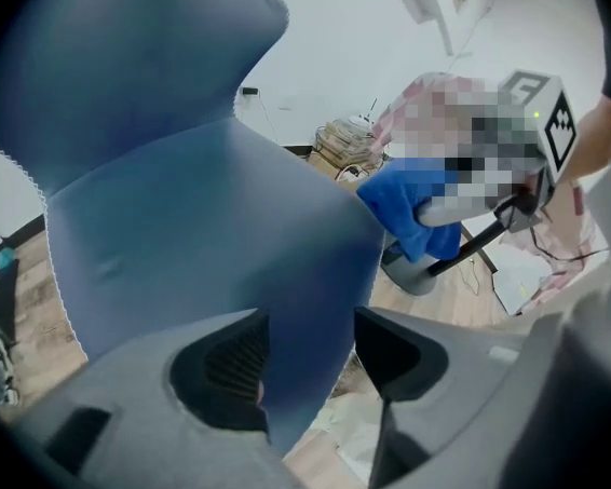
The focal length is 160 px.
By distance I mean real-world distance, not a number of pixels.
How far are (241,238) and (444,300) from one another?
1.123m

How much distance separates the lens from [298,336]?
0.127 metres

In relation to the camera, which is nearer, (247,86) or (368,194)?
(368,194)

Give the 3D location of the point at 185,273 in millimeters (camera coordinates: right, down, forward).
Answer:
(-102, 26, 121)

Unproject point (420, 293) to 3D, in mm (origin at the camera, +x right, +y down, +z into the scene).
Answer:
(595, 267, 729)

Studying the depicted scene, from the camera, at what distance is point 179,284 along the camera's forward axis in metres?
0.116

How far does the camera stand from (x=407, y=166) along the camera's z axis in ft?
0.378

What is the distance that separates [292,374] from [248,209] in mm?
169

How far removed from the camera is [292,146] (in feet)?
3.141

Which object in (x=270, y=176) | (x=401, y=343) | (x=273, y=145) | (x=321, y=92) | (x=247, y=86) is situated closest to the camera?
(x=401, y=343)

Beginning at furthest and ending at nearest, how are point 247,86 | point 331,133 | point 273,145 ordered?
point 331,133 → point 247,86 → point 273,145

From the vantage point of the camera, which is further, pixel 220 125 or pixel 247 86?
pixel 247 86

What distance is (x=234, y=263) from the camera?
14.1 centimetres

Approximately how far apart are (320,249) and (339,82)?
114.9 cm

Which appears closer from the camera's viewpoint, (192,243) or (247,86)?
(192,243)

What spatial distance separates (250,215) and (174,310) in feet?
0.381

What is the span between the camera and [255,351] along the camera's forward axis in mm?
102

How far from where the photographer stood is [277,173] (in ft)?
0.735

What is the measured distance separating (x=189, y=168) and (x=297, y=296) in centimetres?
20.5

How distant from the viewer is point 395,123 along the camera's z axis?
40.1 cm

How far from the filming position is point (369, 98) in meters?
0.896

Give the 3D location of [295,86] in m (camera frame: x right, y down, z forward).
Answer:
(-0.066, -0.827, 0.634)
